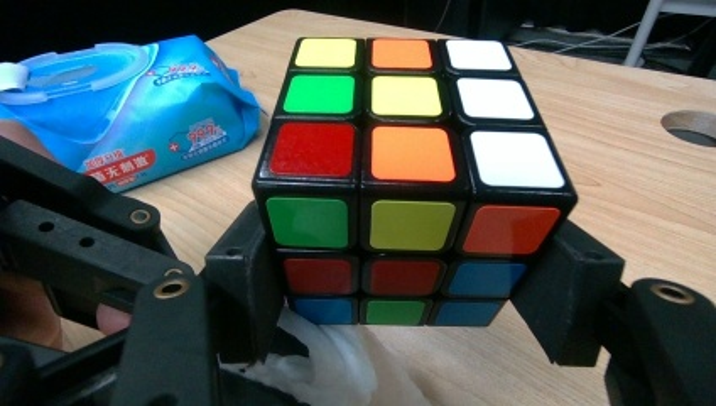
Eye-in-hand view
1. A hand sweeping in sideways from the right side of the frame would come level with which one first, the colour cube @ (416,193) or the blue wipes pack?
the colour cube
2. Along the image's horizontal, which way should someone push the blue wipes pack to move it toward the colour cube @ (416,193), left or right?
right
